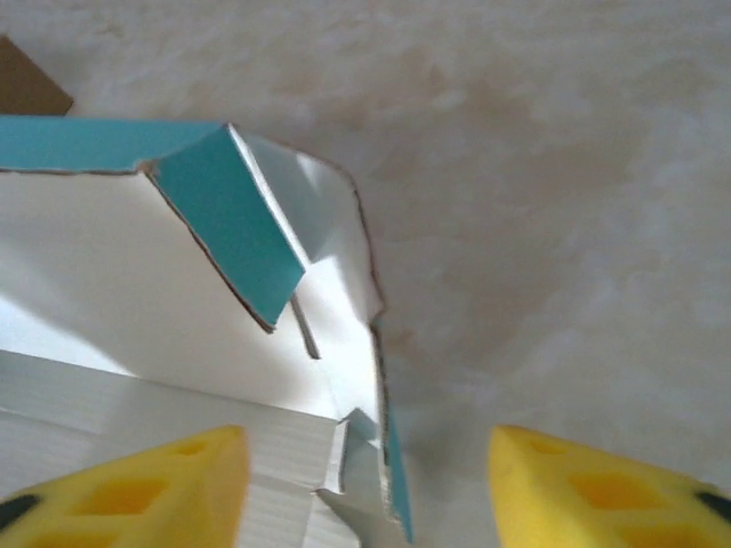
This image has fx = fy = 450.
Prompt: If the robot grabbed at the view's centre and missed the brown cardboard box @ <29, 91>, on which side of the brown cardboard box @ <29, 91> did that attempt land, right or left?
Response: right

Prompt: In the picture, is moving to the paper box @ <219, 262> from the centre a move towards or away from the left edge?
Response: towards

